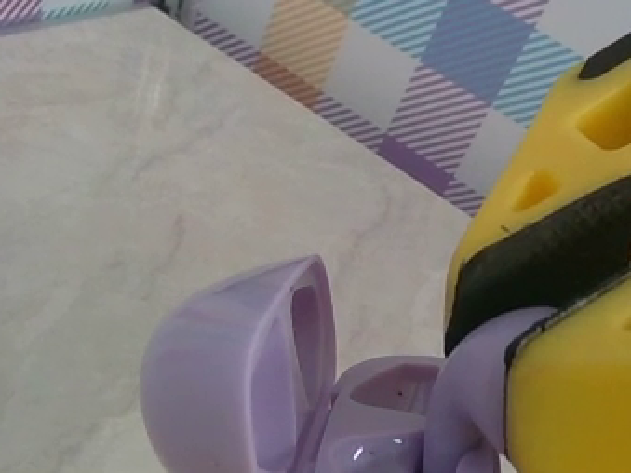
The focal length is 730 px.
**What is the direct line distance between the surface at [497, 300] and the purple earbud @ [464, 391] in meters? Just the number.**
0.010

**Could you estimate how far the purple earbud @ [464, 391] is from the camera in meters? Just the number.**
0.070

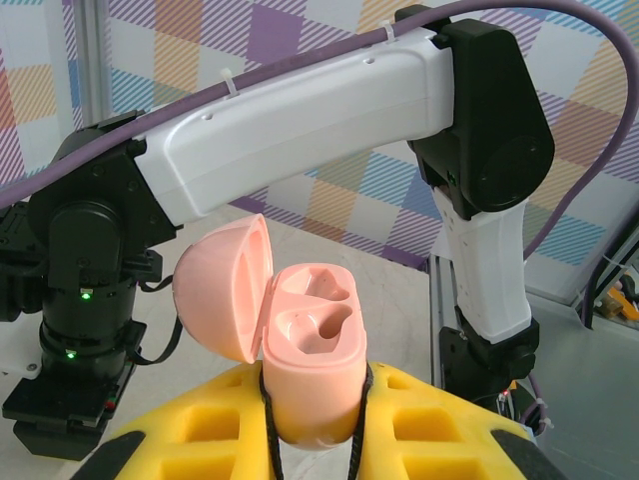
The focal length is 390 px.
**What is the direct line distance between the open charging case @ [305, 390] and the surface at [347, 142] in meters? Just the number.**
0.185

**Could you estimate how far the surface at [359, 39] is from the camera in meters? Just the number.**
0.225

